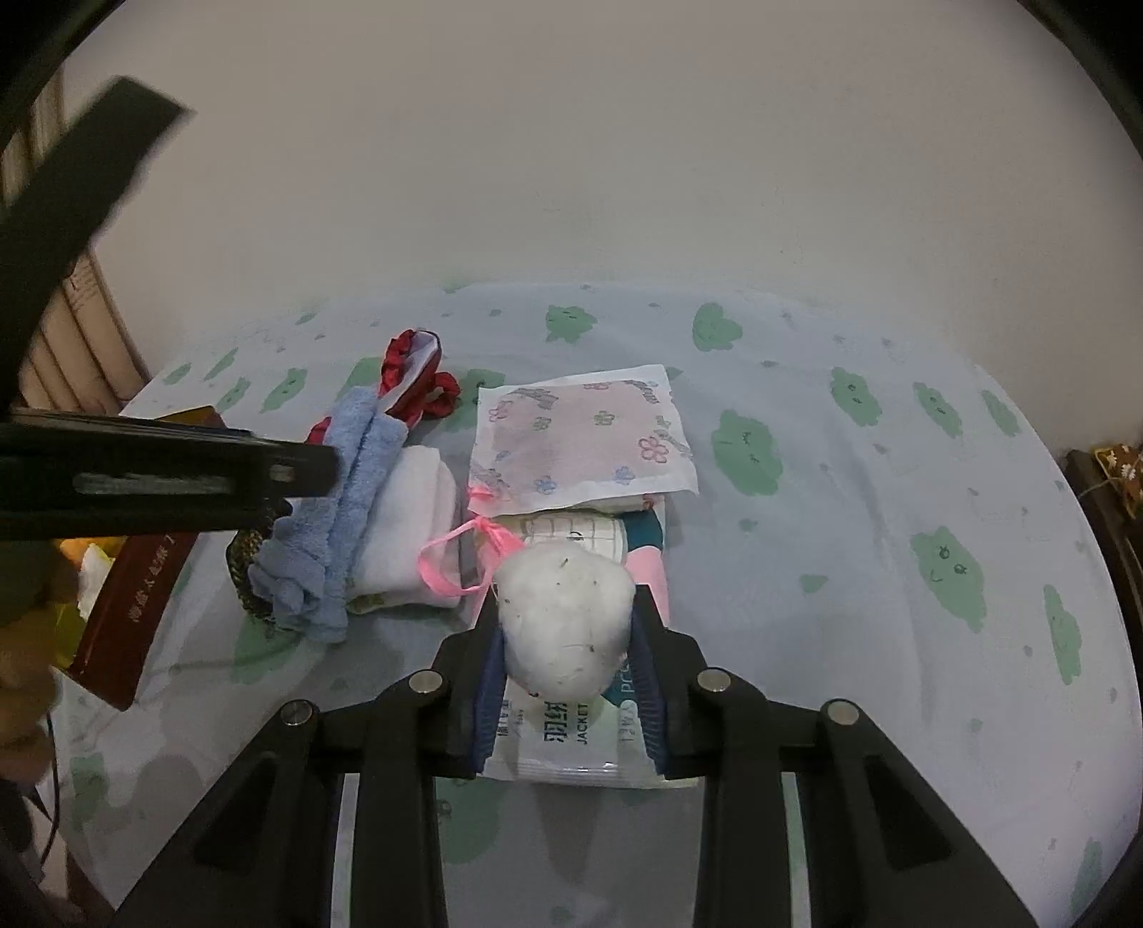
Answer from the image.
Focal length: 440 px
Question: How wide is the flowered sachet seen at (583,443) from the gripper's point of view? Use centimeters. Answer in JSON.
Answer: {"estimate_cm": 9.9}

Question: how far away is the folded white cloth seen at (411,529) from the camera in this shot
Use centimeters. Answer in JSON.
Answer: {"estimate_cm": 18.4}

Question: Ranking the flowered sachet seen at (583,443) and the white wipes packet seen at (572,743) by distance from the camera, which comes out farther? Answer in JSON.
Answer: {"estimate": "flowered sachet"}

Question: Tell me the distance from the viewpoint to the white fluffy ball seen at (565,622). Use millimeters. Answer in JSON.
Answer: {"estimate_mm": 99}

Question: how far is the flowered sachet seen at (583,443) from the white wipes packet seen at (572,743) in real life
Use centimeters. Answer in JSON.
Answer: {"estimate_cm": 12.1}

